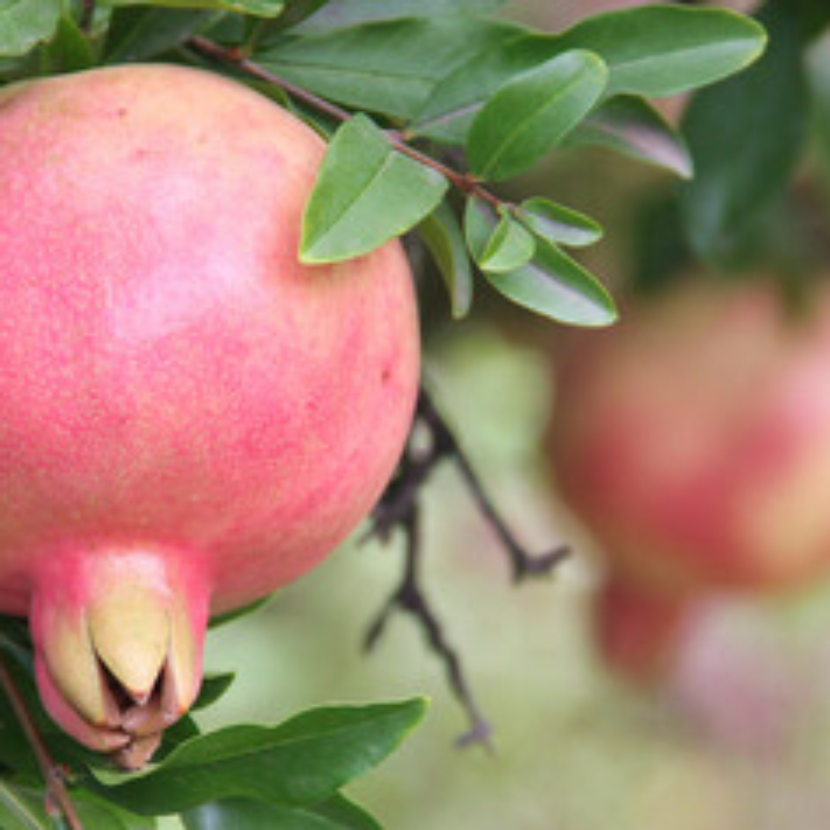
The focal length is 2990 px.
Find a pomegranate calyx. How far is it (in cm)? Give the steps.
Position in the image: (120, 649)
Opposite edges: (113, 758), (127, 551)
Size in pixels = √((127 − 113)² + (758 − 551)²) = 207 px
True size ≈ 3.0 cm
Depth = focal length × true size / size in pixels = 2990 × 3.0 / 207 = 43.3 cm
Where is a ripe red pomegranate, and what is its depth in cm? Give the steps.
Position in the image: (99, 369)
Opposite edges: (1, 89), (197, 684)
Size in pixels = √((197 − 1)² + (684 − 89)²) = 626 px
True size ≈ 8.9 cm
Depth = focal length × true size / size in pixels = 2990 × 8.9 / 626 = 42.5 cm
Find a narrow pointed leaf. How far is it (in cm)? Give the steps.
Position in the image: (274, 758)
Opposite edges: (110, 796), (425, 712)
Size in pixels = √((425 − 110)² + (796 − 712)²) = 326 px
True size ≈ 4.8 cm
Depth = focal length × true size / size in pixels = 2990 × 4.8 / 326 = 44.0 cm
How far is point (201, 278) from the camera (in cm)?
41.6
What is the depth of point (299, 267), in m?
0.42
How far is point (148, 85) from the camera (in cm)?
43.2
